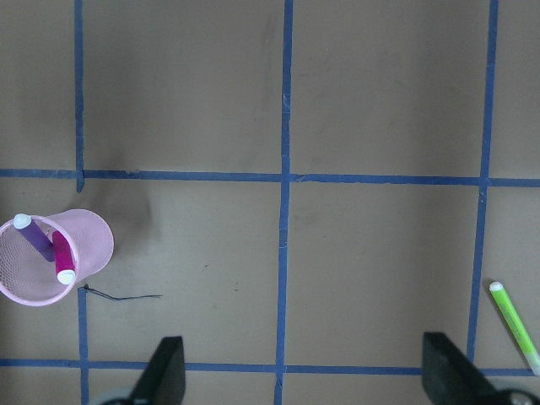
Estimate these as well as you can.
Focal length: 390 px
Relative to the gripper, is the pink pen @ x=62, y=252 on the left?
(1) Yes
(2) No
1
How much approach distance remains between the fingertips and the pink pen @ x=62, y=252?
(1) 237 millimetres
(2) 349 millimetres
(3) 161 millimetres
1
